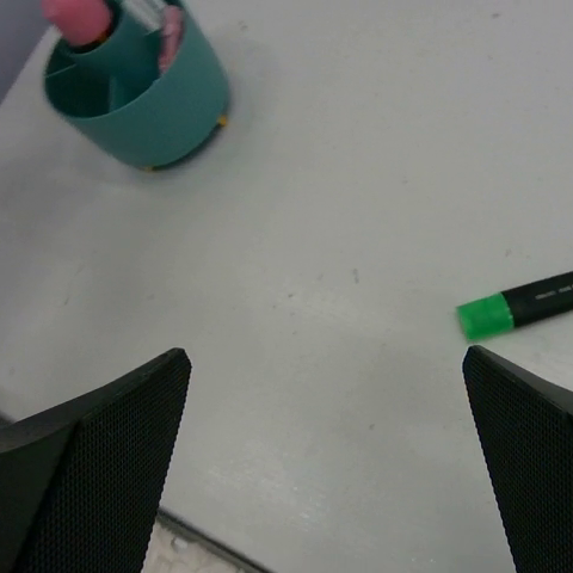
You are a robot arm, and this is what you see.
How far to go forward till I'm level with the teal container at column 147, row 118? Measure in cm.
28.0
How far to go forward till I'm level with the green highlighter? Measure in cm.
11.0
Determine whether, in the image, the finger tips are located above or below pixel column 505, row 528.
above
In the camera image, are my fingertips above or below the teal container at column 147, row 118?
below
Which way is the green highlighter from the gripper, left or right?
right
